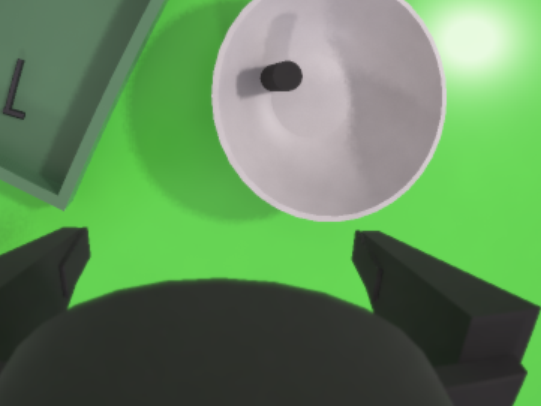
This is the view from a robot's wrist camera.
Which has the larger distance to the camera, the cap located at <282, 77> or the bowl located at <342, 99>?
bowl
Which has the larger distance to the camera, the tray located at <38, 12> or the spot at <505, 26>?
spot at <505, 26>
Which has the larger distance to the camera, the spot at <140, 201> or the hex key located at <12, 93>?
spot at <140, 201>
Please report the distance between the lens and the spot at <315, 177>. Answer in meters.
0.276
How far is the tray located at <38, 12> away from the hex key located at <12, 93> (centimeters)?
4.9
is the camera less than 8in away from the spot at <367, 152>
No.
